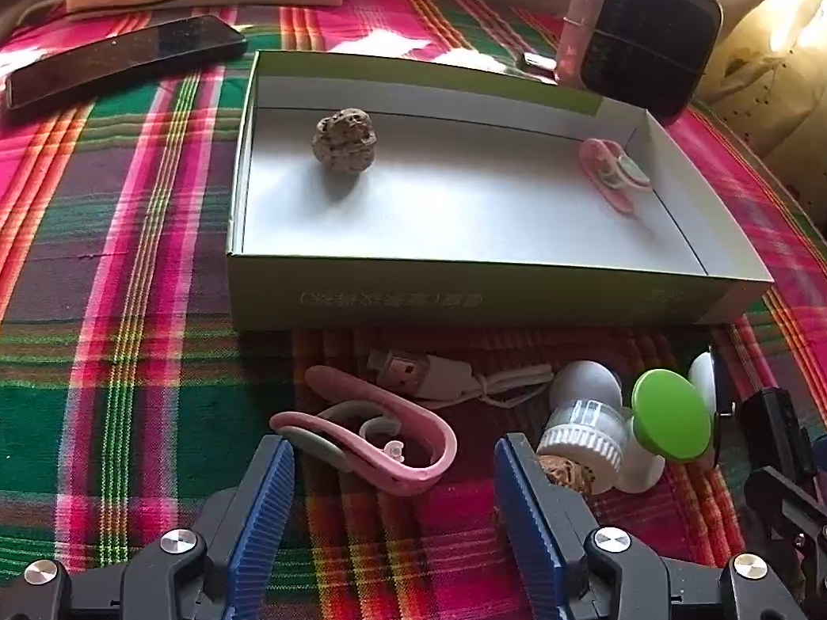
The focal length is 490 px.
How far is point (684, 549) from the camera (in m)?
0.14
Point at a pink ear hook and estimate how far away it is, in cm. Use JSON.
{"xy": [392, 440], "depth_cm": 12.8}
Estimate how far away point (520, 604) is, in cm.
12.0
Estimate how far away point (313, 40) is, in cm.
29.9
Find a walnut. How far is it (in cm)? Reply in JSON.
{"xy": [344, 139], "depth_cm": 19.1}
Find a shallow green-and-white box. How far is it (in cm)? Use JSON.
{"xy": [471, 298], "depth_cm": 15.5}
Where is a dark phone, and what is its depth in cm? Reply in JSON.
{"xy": [123, 56], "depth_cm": 23.7}
